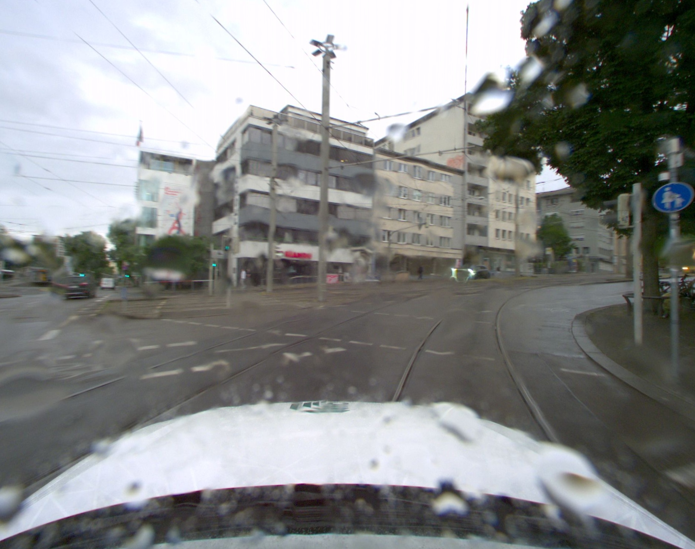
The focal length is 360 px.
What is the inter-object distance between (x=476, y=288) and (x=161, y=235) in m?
34.6

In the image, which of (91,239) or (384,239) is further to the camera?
(91,239)

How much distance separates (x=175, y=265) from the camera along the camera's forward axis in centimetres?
3355

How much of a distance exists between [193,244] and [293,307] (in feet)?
81.9

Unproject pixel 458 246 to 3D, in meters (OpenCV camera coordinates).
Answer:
(14.68, -3.81, 49.80)

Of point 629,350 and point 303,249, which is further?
point 303,249

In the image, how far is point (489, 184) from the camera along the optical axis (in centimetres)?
5233

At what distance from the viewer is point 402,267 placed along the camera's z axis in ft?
147

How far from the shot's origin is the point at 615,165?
12134 millimetres

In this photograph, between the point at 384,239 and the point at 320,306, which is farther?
the point at 384,239

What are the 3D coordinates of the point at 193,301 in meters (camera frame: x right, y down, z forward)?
(-7.74, 1.30, 17.32)

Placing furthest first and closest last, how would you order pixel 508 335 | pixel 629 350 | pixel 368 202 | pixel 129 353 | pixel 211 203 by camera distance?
pixel 211 203, pixel 368 202, pixel 508 335, pixel 629 350, pixel 129 353

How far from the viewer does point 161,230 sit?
39736 millimetres

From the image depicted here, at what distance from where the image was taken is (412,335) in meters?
8.24

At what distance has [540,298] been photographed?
54.8ft

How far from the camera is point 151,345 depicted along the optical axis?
6823 mm

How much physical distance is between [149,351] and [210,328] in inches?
94.0

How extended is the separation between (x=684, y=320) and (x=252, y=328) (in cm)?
1074

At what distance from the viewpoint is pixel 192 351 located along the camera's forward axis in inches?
259

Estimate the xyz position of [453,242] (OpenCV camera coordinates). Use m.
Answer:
(13.86, -4.23, 49.22)

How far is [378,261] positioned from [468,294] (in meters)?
27.8

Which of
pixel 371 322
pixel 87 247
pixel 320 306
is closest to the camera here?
pixel 371 322

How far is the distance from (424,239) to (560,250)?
4412 centimetres
